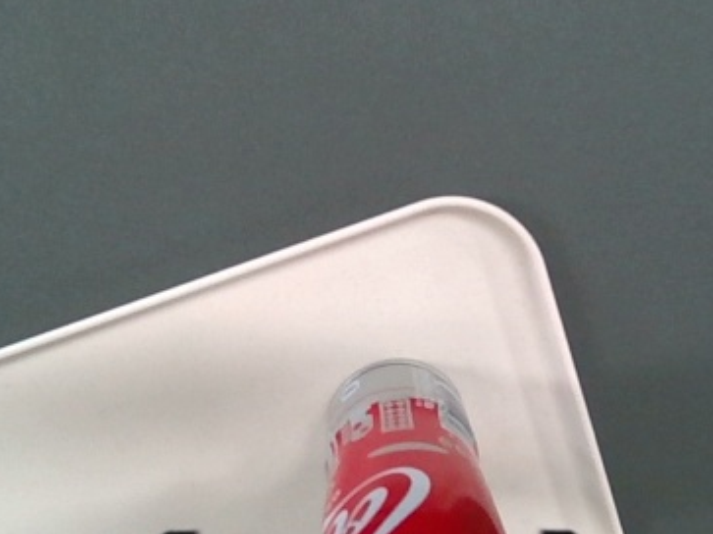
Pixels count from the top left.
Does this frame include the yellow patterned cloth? No.
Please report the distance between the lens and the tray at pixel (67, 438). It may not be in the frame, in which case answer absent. Approx. 28.0cm.
